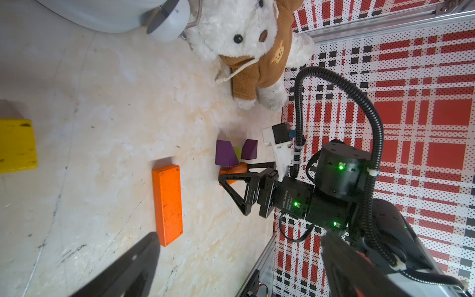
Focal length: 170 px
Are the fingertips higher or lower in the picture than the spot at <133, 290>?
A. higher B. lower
A.
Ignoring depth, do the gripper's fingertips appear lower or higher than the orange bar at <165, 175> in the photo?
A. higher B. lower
B.
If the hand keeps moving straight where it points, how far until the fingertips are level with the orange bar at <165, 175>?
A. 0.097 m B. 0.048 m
A.
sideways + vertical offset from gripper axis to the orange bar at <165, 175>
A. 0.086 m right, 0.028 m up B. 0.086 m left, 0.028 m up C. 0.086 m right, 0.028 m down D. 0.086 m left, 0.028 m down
D.
